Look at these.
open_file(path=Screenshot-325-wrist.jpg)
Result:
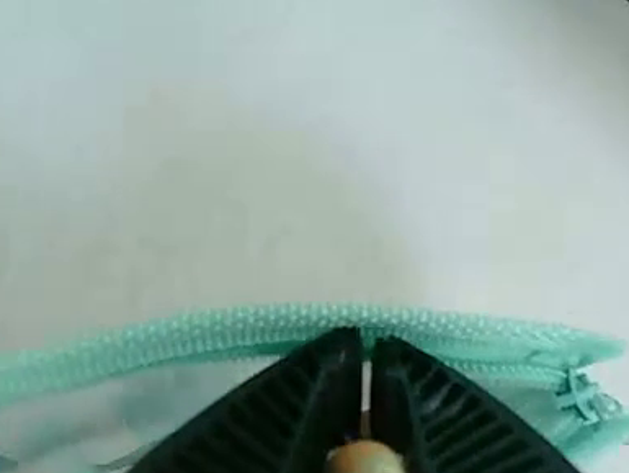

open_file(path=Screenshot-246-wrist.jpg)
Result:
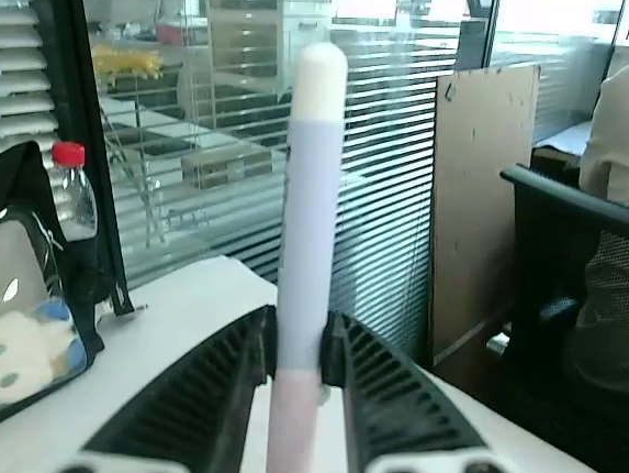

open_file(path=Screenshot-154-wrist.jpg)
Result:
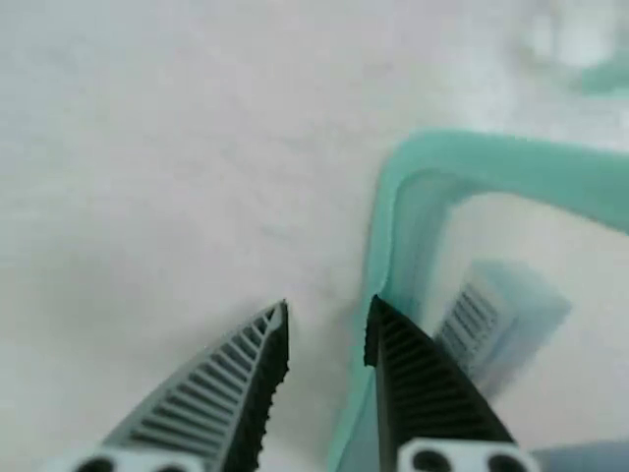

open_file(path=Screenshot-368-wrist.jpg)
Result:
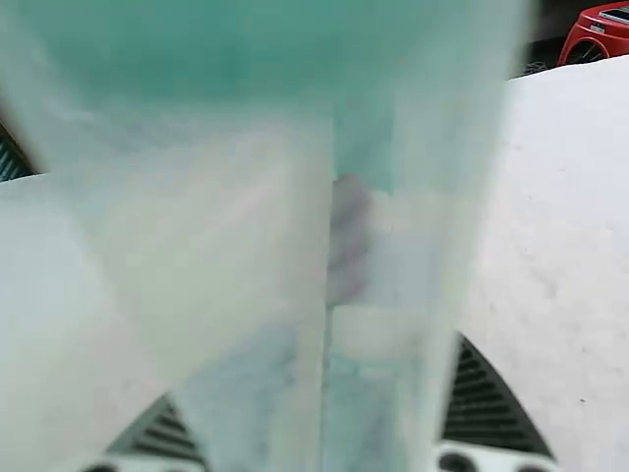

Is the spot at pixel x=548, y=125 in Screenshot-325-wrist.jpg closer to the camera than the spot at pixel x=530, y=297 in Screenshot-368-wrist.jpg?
no
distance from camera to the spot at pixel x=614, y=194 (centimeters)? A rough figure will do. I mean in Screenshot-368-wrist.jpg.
29
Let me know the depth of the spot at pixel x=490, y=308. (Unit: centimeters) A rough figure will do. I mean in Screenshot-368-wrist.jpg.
23
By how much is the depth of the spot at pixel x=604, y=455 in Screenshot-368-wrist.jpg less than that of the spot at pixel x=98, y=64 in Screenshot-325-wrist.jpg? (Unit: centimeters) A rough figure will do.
20
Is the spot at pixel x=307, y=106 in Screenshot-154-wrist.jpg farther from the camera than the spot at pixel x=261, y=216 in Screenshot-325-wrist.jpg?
no
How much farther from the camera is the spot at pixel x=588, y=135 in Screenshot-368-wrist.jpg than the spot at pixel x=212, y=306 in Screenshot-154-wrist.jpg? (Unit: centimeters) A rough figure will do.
19
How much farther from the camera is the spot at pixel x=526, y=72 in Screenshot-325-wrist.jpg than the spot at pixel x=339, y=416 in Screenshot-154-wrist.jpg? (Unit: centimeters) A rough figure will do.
22
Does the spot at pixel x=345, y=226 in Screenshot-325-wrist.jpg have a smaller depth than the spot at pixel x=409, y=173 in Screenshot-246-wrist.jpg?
yes
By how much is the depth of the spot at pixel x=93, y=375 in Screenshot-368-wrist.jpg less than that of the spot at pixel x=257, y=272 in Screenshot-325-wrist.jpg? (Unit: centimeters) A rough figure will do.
11
